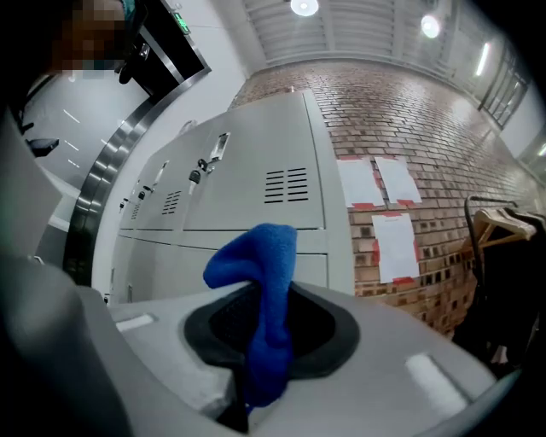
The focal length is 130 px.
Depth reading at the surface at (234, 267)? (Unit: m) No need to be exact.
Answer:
0.11 metres.
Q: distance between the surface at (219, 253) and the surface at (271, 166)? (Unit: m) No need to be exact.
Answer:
0.17 metres.
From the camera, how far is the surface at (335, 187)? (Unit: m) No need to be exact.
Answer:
0.17 metres.
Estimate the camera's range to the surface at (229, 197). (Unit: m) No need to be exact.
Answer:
0.22 metres.
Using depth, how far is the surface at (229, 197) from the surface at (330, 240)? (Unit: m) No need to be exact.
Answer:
0.18 metres.
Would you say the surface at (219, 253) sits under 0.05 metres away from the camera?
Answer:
No.
